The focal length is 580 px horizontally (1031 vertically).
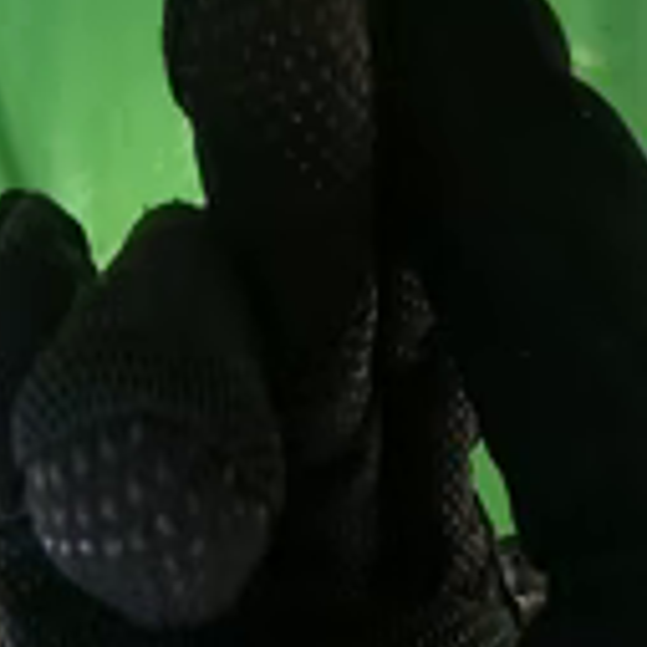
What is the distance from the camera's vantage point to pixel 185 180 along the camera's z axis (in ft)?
4.31

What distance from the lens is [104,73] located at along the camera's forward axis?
122.8 cm

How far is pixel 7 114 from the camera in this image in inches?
48.62

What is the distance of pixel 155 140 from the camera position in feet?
4.20

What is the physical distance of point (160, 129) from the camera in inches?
50.23

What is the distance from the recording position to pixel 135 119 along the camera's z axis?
1262 mm

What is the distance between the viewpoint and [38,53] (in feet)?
3.95

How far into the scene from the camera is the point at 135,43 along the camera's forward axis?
1222 millimetres
